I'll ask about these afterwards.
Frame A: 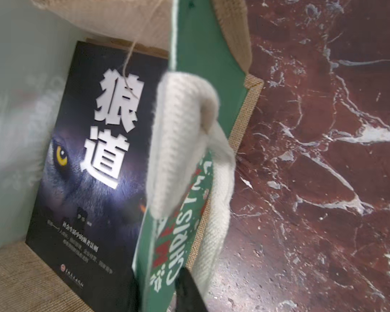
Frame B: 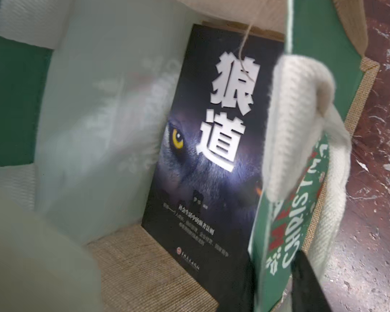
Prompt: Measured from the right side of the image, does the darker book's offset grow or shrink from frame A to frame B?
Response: shrink

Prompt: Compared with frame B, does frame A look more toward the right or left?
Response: right

